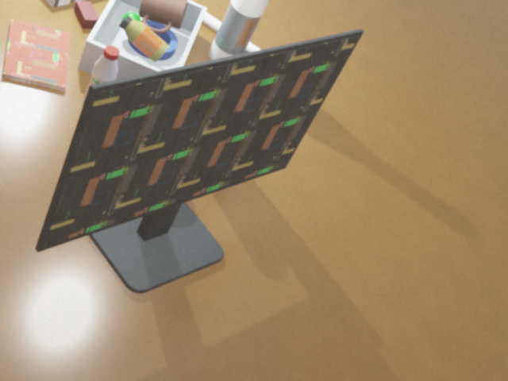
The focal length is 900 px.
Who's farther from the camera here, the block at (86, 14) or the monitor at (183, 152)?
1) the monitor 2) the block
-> 2
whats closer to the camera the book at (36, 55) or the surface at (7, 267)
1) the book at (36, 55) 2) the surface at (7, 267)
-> 2
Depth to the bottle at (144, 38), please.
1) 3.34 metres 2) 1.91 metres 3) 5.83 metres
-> 2
